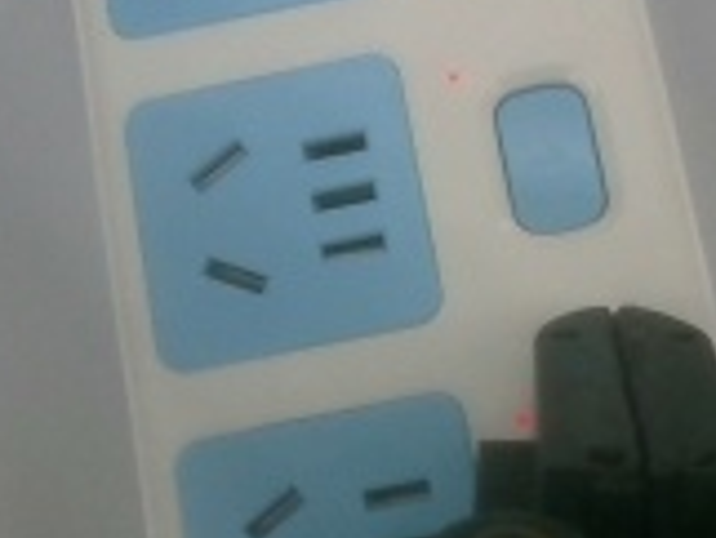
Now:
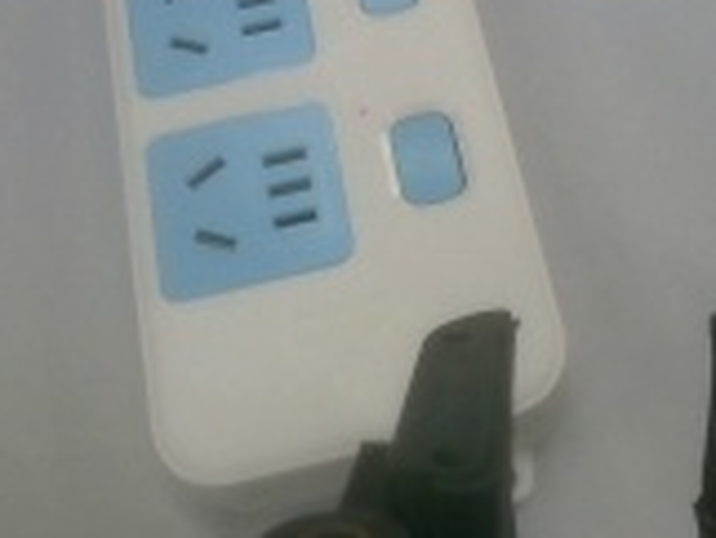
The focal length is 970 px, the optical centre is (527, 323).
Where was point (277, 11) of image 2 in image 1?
[378, 219]
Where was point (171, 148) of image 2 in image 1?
[214, 466]
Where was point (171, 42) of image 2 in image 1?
[206, 266]
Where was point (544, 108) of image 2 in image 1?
out of view
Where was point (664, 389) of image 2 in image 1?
out of view
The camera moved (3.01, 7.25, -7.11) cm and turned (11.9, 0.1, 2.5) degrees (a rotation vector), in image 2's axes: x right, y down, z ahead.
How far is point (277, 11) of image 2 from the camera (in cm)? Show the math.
Match in image 1: (378, 219)
Lens distortion: small
With the camera's turn undone = (378, 219) rotated by (-11.9, -0.1, -2.5) degrees = (376, 428)
Parallax in y = 428 − 11 = 417 px
Pixels from centre = 428 − 323 = 105 px
Depth = (focal length × move down − pixels from centre × move ahead) ÷ parallax = (970 × 7.25 − 105 × (-7.11)) ÷ 417 = (7032.5 − (-746.55)) ÷ 417 = 7779.05 ÷ 417 = 18.7 cm
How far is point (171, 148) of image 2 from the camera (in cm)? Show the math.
Match in image 1: (214, 466)
Lens distortion: small
With the camera's turn undone = (214, 466) rotated by (-11.9, -0.1, -2.5) degrees = (206, 696)
Parallax in y = 696 − 148 = 548 px
Pixels from centre = 696 − 323 = 373 px
Depth = (focal length × move down − pixels from centre × move ahead) ÷ parallax = (970 × 7.25 − 373 × (-7.11)) ÷ 548 = (7032.5 − (-2652.03)) ÷ 548 = 9684.53 ÷ 548 = 17.7 cm
